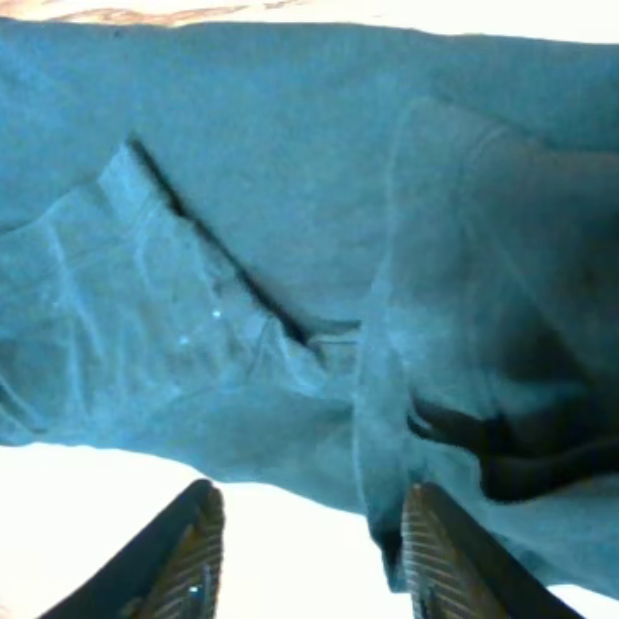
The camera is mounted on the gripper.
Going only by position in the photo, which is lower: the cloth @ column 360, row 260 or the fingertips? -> the fingertips
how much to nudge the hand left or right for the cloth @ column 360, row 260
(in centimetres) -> 1.3 centimetres to the right
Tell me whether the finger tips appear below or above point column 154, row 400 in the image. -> below
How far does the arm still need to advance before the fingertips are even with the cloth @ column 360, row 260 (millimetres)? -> 72 millimetres
